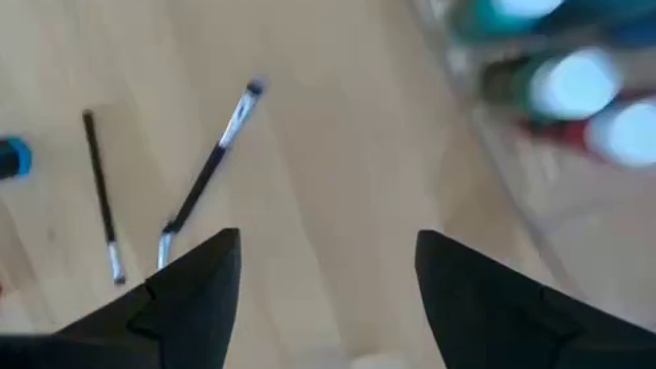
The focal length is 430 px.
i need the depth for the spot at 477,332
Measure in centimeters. 8.1 cm
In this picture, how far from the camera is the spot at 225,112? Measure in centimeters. 30.4 cm
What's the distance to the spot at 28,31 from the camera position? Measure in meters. 0.300 m
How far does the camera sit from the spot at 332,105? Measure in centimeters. 29.9 cm
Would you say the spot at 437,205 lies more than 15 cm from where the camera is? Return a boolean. true
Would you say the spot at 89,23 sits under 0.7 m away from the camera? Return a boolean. true
